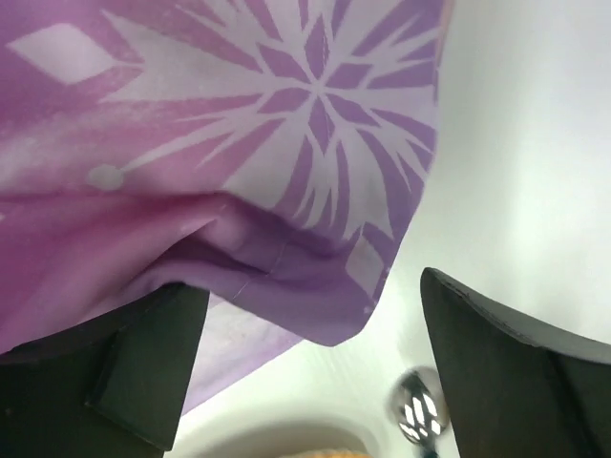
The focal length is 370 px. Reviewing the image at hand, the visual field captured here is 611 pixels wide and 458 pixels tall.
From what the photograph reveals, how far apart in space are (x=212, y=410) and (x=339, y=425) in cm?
9.0

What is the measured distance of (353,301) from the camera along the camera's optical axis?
152mm

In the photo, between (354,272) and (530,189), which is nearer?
(354,272)

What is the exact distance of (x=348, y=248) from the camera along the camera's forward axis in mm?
150

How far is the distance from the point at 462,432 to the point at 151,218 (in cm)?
11.4

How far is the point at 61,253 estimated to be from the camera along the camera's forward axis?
11.5 centimetres

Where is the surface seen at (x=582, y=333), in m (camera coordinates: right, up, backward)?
(0.217, -0.083, -0.293)

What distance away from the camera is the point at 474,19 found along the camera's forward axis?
14.1cm

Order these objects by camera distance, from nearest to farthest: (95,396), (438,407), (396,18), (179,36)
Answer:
(95,396), (179,36), (396,18), (438,407)

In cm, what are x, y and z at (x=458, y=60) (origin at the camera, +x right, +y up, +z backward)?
(5.9, 6.7, -14.7)

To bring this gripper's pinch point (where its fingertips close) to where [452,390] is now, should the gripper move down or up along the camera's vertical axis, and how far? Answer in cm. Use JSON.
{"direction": "down", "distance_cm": 3.0}

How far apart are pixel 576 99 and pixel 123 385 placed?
0.217 metres

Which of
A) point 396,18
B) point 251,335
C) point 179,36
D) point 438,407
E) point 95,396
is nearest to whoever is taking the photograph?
point 95,396

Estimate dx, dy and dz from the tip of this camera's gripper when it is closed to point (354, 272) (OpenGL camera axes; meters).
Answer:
(0.017, 0.002, -0.003)

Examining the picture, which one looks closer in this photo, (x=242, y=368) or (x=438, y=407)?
(x=242, y=368)

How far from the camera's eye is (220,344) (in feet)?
0.573

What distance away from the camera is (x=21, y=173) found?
0.344ft

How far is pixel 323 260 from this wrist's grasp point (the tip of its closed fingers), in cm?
0.9

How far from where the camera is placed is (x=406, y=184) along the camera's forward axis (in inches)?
6.12

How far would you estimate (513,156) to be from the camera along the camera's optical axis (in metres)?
0.180

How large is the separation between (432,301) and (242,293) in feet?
0.221

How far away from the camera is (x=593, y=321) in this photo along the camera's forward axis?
288 millimetres

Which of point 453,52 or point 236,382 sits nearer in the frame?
point 453,52

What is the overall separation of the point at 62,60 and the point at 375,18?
0.098 meters

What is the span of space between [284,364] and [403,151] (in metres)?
0.121

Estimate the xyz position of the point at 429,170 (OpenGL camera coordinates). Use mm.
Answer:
(53, 26, -166)

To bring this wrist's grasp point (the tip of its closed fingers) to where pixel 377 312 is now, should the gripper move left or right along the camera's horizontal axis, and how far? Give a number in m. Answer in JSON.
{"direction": "right", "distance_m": 0.035}
